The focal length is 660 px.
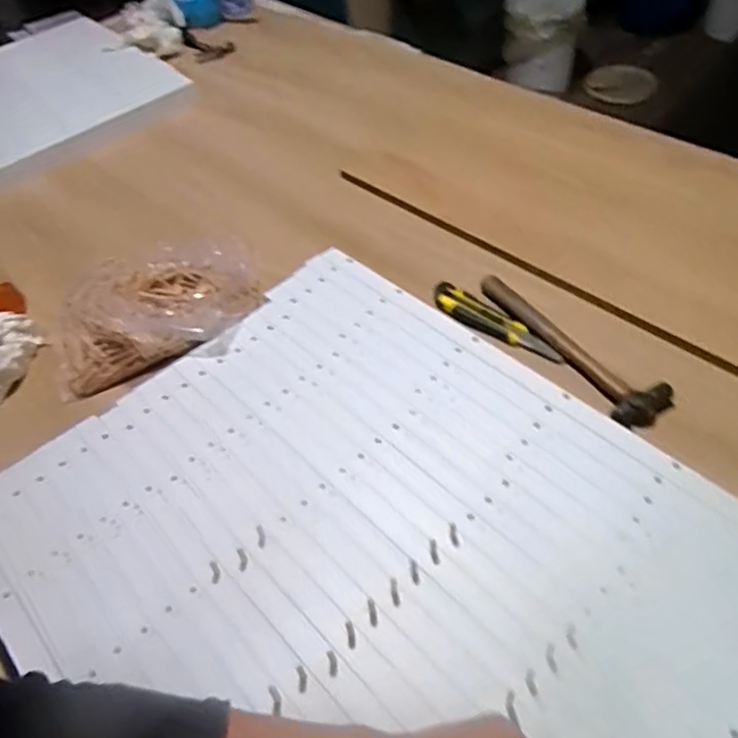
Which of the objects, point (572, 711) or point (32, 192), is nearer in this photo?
point (572, 711)

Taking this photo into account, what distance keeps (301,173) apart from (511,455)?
73.7 centimetres

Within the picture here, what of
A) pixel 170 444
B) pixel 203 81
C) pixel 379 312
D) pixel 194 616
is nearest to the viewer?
pixel 194 616

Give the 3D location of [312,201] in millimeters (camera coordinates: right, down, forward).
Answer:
(-100, -297, 1178)

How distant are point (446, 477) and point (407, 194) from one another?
58.8cm

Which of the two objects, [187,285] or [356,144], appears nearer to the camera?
[187,285]

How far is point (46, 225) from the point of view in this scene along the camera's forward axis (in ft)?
3.622

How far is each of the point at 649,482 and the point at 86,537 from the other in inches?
21.62

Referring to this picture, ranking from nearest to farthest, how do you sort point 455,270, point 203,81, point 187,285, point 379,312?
point 379,312, point 187,285, point 455,270, point 203,81

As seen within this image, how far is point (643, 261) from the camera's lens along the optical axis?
0.895 m

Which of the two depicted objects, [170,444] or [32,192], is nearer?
[170,444]

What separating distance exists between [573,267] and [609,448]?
0.329 m

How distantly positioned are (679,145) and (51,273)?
1.019 m

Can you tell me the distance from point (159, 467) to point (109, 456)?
6.4cm

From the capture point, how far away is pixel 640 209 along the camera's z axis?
3.080 feet

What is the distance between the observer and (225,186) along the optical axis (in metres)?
1.207

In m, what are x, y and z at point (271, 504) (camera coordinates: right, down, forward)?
(-0.096, 0.133, 0.654)

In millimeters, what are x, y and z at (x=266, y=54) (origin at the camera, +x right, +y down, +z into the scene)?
(-226, -695, 1468)

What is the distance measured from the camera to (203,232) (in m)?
1.188

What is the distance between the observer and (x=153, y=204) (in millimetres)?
1176

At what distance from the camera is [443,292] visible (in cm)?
87.5

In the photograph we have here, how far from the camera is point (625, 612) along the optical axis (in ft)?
1.831

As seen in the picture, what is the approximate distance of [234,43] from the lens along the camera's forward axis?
58.66 inches
